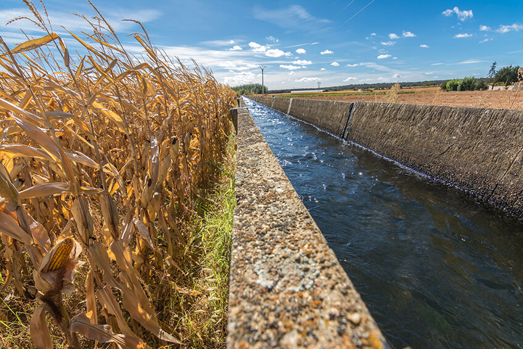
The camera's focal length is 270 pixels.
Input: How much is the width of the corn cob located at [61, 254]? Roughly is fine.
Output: about 0.05 m
